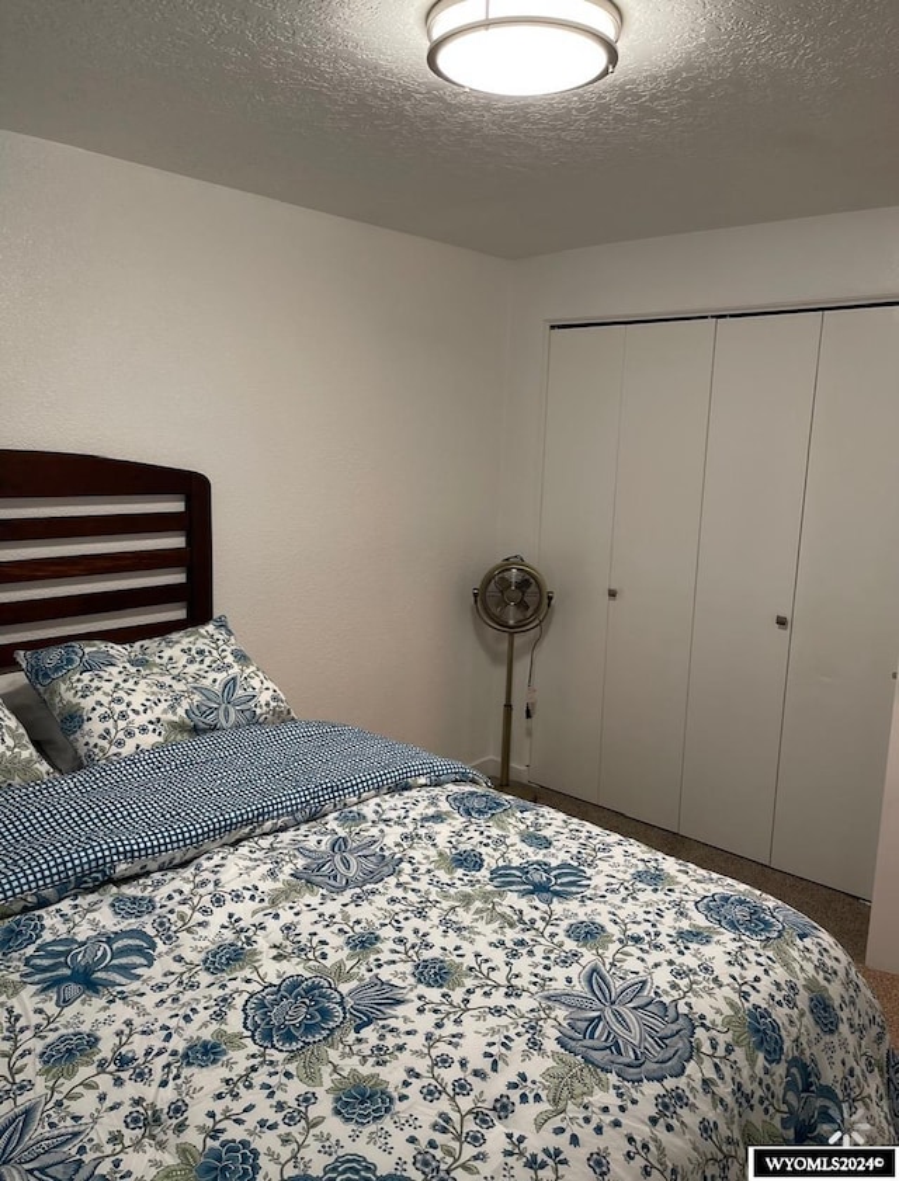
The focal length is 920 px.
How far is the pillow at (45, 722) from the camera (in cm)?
277.9
